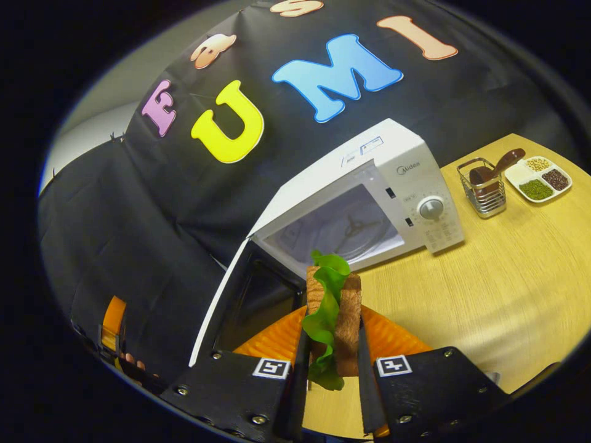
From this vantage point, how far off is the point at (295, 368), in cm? 6.7
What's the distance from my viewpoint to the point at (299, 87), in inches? 19.4
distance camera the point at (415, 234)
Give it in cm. 30.4
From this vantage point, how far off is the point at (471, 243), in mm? 249
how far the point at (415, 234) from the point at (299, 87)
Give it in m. 0.586
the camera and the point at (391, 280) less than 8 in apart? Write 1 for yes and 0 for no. 0
